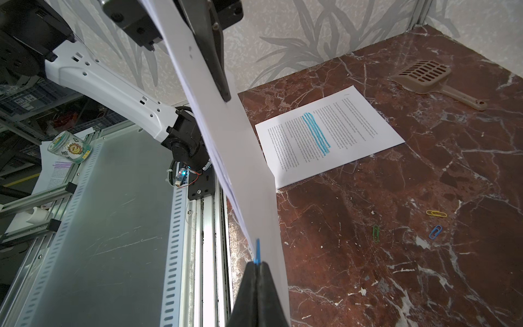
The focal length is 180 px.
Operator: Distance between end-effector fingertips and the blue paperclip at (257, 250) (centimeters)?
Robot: ~0.9 cm
